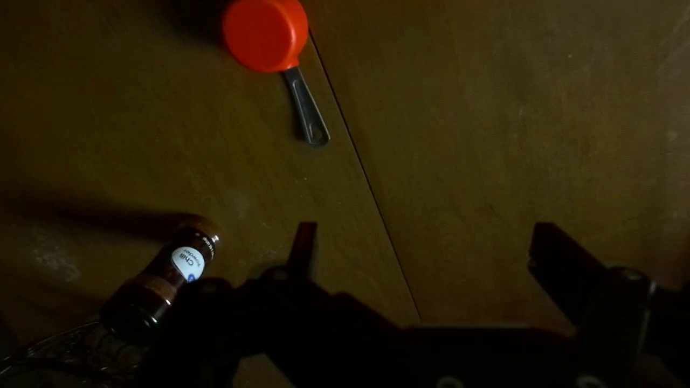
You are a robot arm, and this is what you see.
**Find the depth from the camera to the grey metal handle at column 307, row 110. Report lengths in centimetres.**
31.6 centimetres.

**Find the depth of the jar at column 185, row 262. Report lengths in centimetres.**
33.9 centimetres.

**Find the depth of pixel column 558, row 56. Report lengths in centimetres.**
27.1 centimetres.

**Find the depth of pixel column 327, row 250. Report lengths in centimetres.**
38.2 centimetres.

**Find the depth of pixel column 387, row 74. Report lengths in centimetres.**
29.5 centimetres.

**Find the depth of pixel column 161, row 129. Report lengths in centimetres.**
34.8 centimetres.

